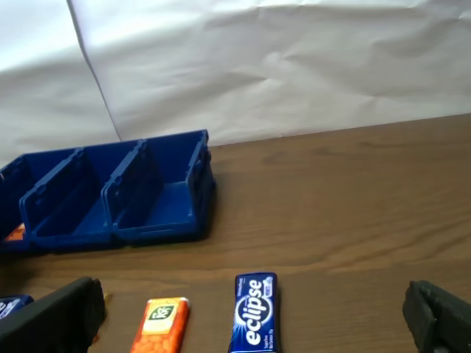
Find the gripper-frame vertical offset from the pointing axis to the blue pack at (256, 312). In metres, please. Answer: Down: 0.14 m
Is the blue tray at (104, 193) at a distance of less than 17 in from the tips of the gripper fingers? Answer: Yes
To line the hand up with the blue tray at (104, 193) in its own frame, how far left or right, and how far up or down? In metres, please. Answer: Left: 0.17 m / down: 0.11 m
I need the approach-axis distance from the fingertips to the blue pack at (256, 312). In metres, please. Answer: Approx. 0.10 m
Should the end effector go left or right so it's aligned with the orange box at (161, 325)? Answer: Left
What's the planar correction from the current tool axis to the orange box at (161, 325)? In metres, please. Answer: Left: 0.08 m / down: 0.16 m
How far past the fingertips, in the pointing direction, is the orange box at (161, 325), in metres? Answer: Approx. 0.11 m
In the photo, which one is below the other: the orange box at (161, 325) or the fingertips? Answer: The orange box at (161, 325)
